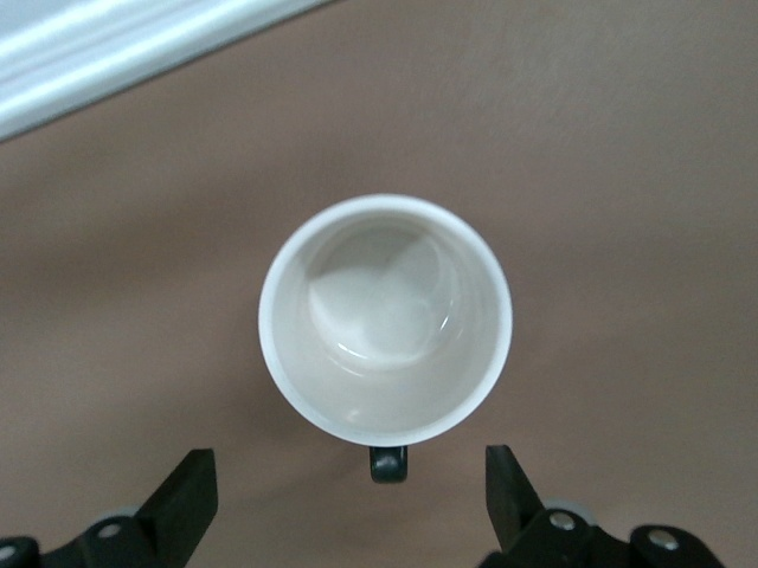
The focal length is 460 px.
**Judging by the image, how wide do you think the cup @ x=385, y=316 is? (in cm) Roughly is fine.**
11 cm.

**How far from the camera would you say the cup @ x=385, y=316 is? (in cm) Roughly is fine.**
24 cm.

